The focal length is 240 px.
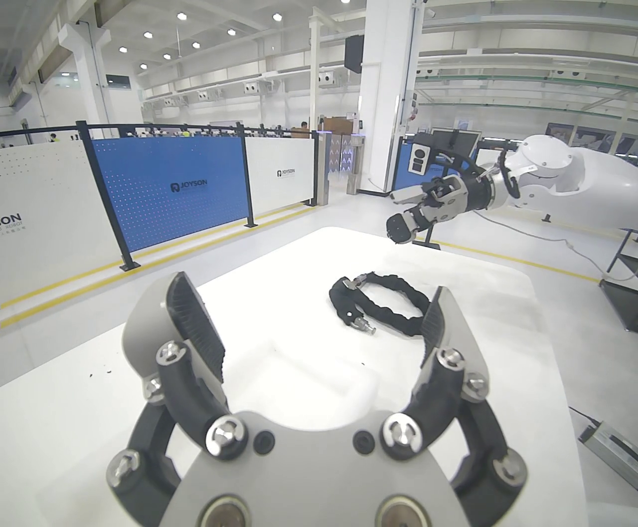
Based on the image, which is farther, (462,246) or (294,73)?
(294,73)

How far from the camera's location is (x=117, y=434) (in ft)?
0.73

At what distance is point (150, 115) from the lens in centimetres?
554.4

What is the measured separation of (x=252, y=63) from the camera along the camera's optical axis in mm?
5240

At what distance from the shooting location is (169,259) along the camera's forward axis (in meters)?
2.26

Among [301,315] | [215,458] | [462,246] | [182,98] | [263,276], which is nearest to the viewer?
[215,458]

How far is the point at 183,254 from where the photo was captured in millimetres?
2370

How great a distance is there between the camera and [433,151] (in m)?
0.39

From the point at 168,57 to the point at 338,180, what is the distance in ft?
16.50

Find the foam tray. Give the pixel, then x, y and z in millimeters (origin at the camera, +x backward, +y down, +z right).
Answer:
[320, 365], at (-280, 107, 6)

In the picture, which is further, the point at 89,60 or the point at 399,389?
the point at 89,60

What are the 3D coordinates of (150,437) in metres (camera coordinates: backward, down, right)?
(-0.068, 0.049, -0.050)

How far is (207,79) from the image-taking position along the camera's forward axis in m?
5.39

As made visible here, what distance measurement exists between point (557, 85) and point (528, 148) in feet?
19.40

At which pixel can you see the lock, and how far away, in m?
(380,313), 0.398 m

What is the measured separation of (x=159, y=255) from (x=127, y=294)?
682 millimetres

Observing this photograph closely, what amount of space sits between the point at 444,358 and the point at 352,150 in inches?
193.03

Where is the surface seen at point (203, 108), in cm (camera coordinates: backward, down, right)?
(-561.9, -407.4, -275.2)

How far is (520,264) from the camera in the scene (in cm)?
236.0
